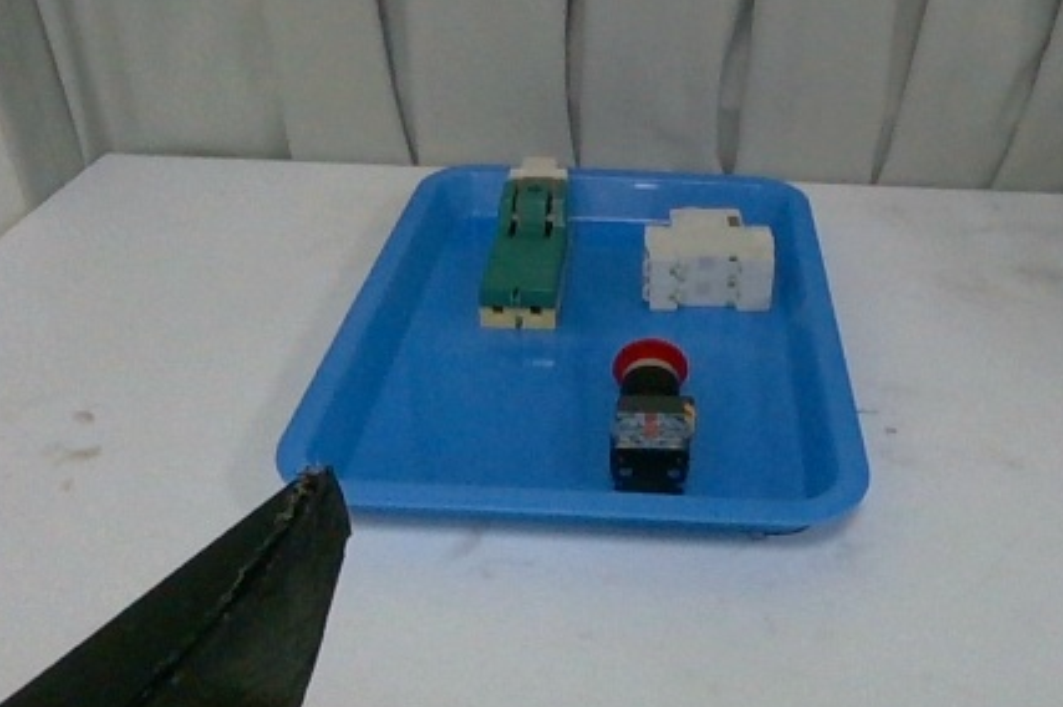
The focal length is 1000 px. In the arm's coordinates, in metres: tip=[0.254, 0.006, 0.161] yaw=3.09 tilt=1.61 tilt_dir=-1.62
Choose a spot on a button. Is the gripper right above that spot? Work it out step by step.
Button: at (655, 407)
Spot straight below the gripper: below the picture
Offset right in the picture: about 0.006 m
Offset up in the picture: about 0.302 m
Picture right, in the arm's axes = (cos(yaw), sin(yaw)) = (cos(3.09), sin(3.09)) = (-0.999, 0.052)
Picture up, in the arm's axes = (-sin(yaw), cos(yaw)) = (-0.052, -0.999)
Move = offset right * picture right + offset up * picture up = 0.006 * (-0.999, 0.052) + 0.302 * (-0.052, -0.999) = (-0.022, -0.301) m
Target = tip + move = (0.254, 0.006) + (-0.022, -0.301) = (0.232, -0.295) m
Length of the move = sqrt((-0.022)^2 + (-0.301)^2) = 0.302 m
Lined up (within 0.02 m)? 0.302 >= 0.02, so no
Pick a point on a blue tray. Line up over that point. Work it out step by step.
Blue tray: at (444, 397)
Spot straight below the gripper: below the picture
Offset right in the picture: about -0.104 m
Offset up in the picture: about 0.359 m
Picture right, in the arm's axes = (cos(yaw), sin(yaw)) = (cos(3.09), sin(3.09)) = (-0.999, 0.052)
Picture up, in the arm's axes = (-sin(yaw), cos(yaw)) = (-0.052, -0.999)
Move = offset right * picture right + offset up * picture up = -0.104 * (-0.999, 0.052) + 0.359 * (-0.052, -0.999) = (0.085, -0.364) m
Target = tip + move = (0.254, 0.006) + (0.085, -0.364) = (0.339, -0.358) m
Length of the move = sqrt(0.085^2 + (-0.364)^2) = 0.374 m
Lined up before the move (within 0.02 m)? 0.374 >= 0.02, so no
